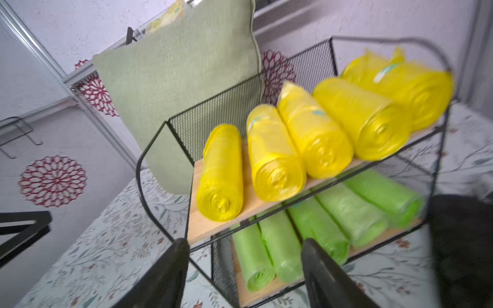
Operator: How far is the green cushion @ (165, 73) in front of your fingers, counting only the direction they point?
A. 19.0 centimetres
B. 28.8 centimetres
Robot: B
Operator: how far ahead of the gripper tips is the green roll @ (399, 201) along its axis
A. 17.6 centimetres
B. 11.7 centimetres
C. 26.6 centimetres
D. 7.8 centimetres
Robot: B
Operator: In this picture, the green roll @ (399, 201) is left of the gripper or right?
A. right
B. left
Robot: A
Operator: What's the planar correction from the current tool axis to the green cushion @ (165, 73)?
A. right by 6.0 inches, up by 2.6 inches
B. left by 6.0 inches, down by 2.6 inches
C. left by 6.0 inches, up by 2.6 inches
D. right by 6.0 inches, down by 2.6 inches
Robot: C
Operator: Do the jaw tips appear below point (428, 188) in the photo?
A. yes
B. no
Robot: A
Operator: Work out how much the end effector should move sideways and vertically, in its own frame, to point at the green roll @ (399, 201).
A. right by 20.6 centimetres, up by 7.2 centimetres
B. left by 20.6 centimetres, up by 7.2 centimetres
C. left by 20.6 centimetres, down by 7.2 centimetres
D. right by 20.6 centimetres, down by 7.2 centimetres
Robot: D
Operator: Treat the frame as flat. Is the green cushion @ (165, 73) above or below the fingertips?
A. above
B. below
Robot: A
